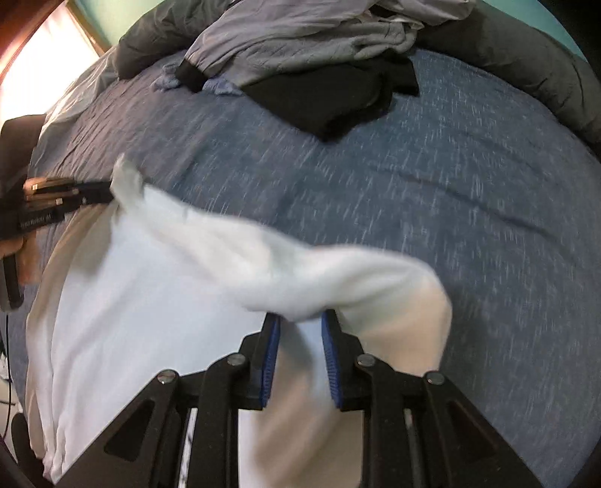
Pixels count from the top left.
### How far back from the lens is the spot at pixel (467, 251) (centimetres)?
roughly 12.4 centimeters

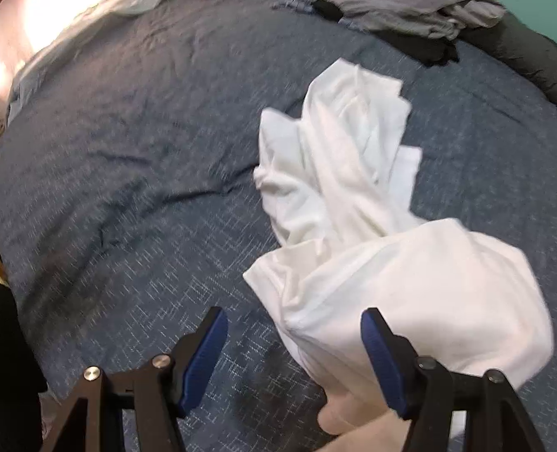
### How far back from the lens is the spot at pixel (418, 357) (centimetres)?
roughly 6.8 centimeters

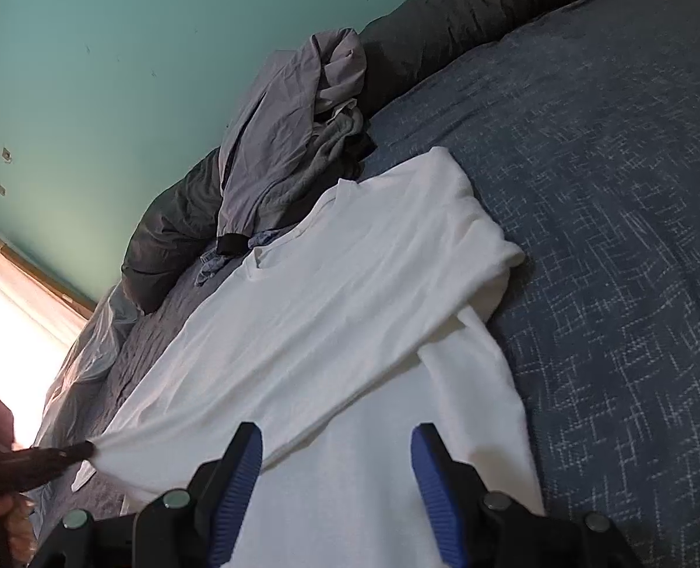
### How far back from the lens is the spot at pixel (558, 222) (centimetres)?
roughly 18.4 centimeters

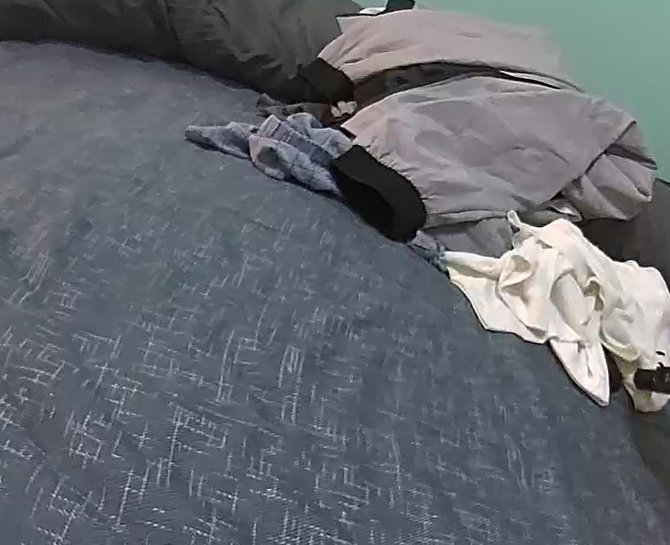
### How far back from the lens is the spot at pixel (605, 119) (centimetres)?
roughly 68.2 centimeters

